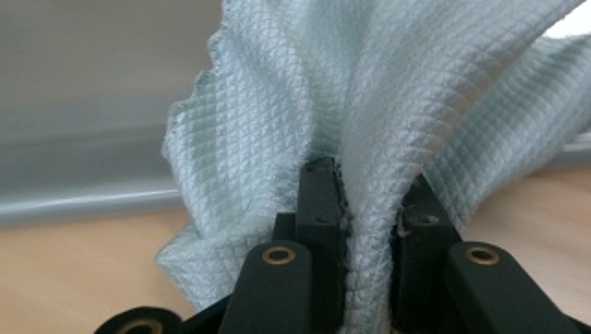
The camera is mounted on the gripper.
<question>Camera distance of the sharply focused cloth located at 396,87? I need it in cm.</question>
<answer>8.5 centimetres</answer>
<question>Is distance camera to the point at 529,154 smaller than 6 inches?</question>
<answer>yes</answer>
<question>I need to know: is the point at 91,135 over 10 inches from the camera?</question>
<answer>no</answer>
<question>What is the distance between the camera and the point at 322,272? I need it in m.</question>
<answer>0.076 metres</answer>
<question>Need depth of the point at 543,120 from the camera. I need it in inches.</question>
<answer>3.6 inches</answer>
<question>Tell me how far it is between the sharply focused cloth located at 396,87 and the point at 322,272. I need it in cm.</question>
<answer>4.1 centimetres</answer>
